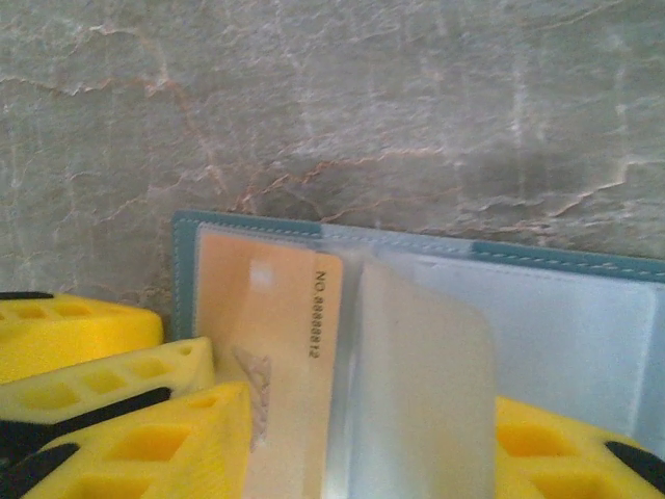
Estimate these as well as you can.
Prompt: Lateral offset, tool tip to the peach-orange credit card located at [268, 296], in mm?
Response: Left by 21 millimeters.

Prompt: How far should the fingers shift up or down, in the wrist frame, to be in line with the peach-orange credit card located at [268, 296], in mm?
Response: Up by 5 millimeters.

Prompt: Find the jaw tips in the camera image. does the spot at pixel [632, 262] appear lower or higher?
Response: Higher.

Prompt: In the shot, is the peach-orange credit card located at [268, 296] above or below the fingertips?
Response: Above.

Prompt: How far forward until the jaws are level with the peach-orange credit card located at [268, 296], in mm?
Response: 35 millimeters.

